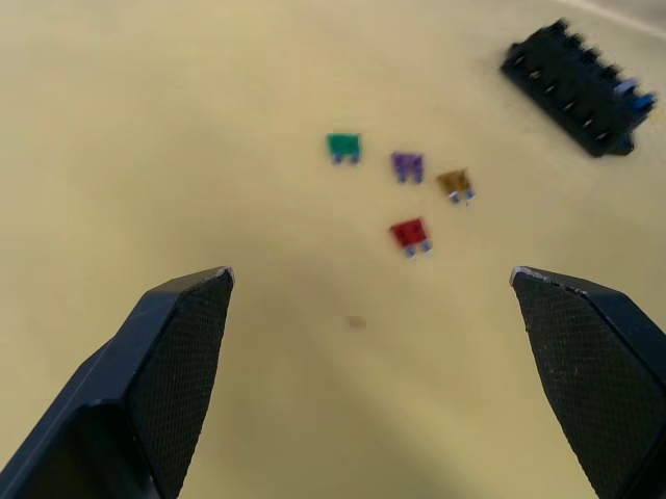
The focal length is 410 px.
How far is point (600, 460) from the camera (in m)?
0.07
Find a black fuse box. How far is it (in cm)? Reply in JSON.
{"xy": [580, 87], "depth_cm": 26.2}
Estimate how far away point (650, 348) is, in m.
0.06
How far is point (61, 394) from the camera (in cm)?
5.8
